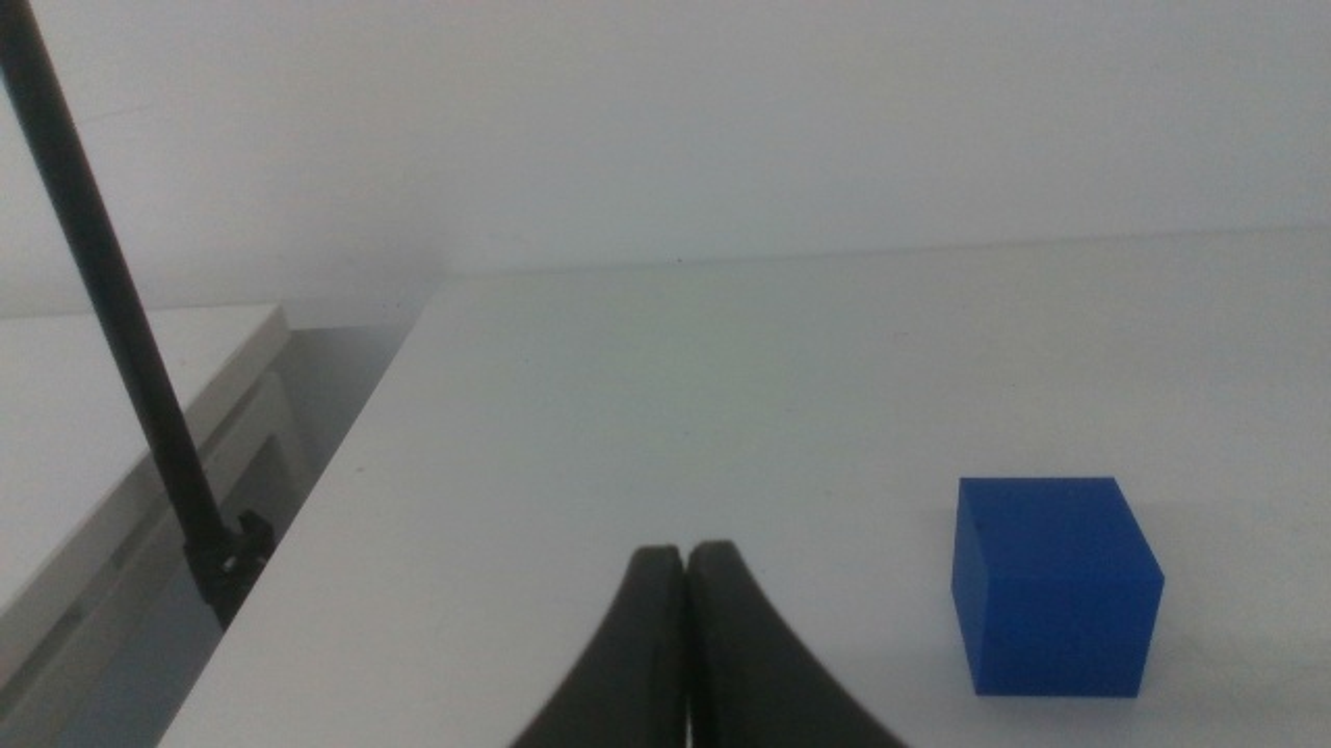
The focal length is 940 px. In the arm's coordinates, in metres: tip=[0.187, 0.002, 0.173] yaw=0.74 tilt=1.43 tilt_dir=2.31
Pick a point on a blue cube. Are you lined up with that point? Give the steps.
Blue cube: pixel (1055, 570)
Going straight down, the gripper lands: below the picture
Gap right in the picture ≈ 0.107 m
Gap up in the picture ≈ 0.127 m
Picture right, in the arm's axes = (cos(yaw), sin(yaw)) = (cos(0.74), sin(0.74)) = (0.738, 0.674)
Picture up, in the arm's axes = (-sin(yaw), cos(yaw)) = (-0.674, 0.738)
Move = gap right * picture right + gap up * picture up = 0.107 * (0.738, 0.674) + 0.127 * (-0.674, 0.738) = (-0.007, 0.166) m
Goal = tip + move = (0.187, 0.002) + (-0.007, 0.166) = (0.180, 0.168) m
Distance to move = sqrt((-0.007)^2 + 0.166^2) = 0.166 m
Lined up (within 0.02 m)? 0.166 >= 0.02, so no
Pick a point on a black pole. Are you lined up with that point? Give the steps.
Black pole: pixel (223, 553)
Going straight down, the gripper lands: below the picture
Gap right in the picture ≈ -0.234 m
Gap up in the picture ≈ 0.281 m
Picture right, in the arm's axes = (cos(yaw), sin(yaw)) = (cos(0.74), sin(0.74)) = (0.738, 0.674)
Picture up, in the arm's axes = (-sin(yaw), cos(yaw)) = (-0.674, 0.738)
Move = gap right * picture right + gap up * picture up = -0.234 * (0.738, 0.674) + 0.281 * (-0.674, 0.738) = (-0.362, 0.050) m
Goal = tip + move = (0.187, 0.002) + (-0.362, 0.050) = (-0.175, 0.052) m
Distance to move = sqrt((-0.362)^2 + 0.050^2) = 0.365 m
Lined up (within 0.02 m)? 0.365 >= 0.02, so no
